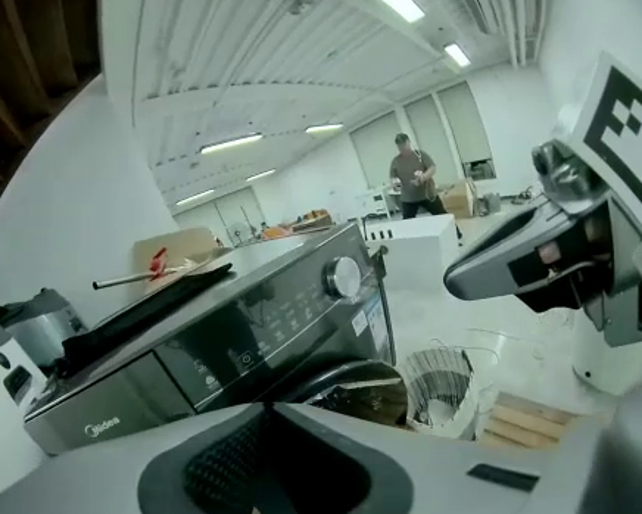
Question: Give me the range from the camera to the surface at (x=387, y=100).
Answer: about 17 feet

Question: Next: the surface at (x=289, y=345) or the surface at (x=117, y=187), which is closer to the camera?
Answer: the surface at (x=289, y=345)

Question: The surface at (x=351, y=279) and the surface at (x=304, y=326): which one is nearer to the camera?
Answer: the surface at (x=304, y=326)

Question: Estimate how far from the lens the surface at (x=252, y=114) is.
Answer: about 12 feet

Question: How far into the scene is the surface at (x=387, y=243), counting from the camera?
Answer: about 8 feet

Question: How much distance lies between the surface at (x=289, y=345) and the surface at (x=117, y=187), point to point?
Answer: about 6 feet

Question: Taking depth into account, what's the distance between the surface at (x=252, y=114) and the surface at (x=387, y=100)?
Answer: about 12 feet

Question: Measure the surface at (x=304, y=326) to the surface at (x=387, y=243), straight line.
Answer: about 8 feet

